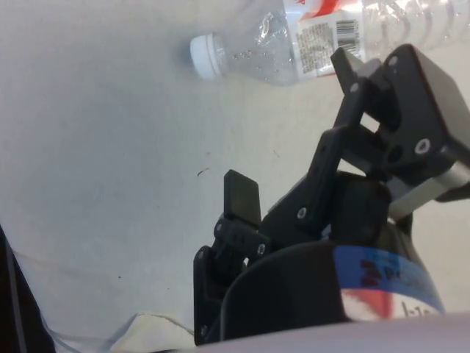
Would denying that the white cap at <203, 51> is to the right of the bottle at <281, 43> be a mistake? no
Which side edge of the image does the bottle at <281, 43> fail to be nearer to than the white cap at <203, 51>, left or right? left
